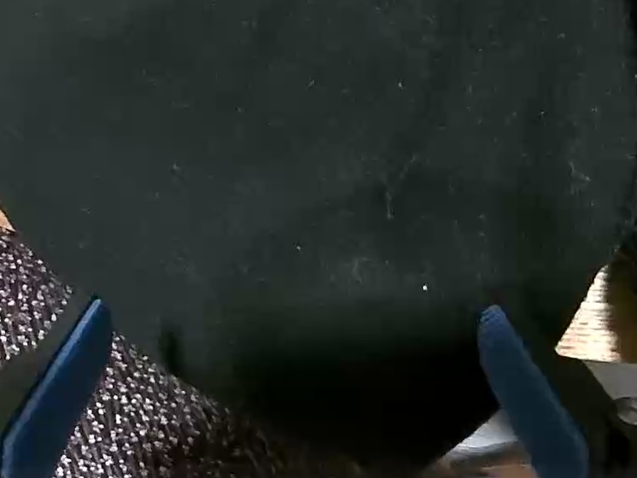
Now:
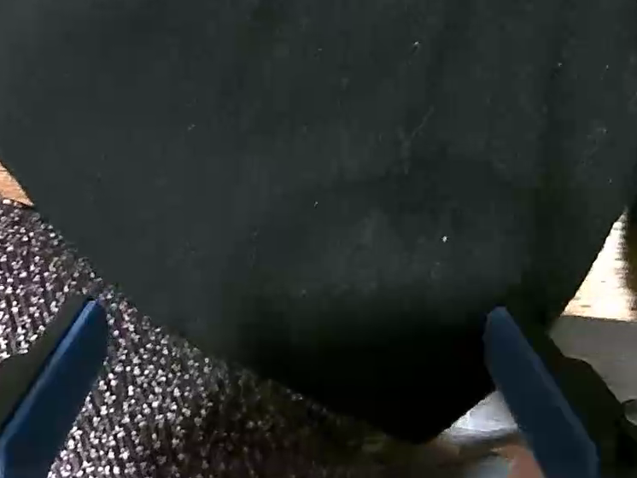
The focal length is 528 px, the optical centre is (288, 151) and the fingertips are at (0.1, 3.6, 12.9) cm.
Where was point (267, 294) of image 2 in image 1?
[260, 313]
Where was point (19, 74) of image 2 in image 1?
[5, 102]
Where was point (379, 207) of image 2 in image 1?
[372, 231]
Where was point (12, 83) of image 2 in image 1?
[3, 104]
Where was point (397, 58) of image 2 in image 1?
[391, 86]
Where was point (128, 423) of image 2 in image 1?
[116, 452]
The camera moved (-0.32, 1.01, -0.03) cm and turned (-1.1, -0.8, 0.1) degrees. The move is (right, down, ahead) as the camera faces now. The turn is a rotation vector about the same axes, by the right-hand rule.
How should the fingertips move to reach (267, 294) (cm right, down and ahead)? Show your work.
In image 1: (260, 313)
Lens distortion: too large to triangulate
Depth by eye ≈ 15.4 cm
Right of the camera = (x − centre x) × depth / focal length = (267 − 288) × 15.4 / 528 = -0.6 cm
Down from the camera = (y − centre y) × depth / focal length = (294 − 151) × 15.4 / 528 = 4.2 cm
From the fingertips = (right, down, depth) − fingertips = (-0.6, 4.2, 15.4) − (0.1, 3.6, 12.9) = (-0.7, 0.6, 2.5) cm
Between the fingers? no
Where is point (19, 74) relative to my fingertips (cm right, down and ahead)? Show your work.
In image 1: (5, 102)
Lens distortion: too large to triangulate
Depth by eye ≈ 22.3 cm
Right of the camera ≈ -12.6 cm
Down from the camera ≈ -3.6 cm
From the fingertips = (right, down, depth) − fingertips = (-12.6, -3.6, 22.3) − (0.1, 3.6, 12.9) = (-12.7, -7.2, 9.4) cm
Between the fingers? no
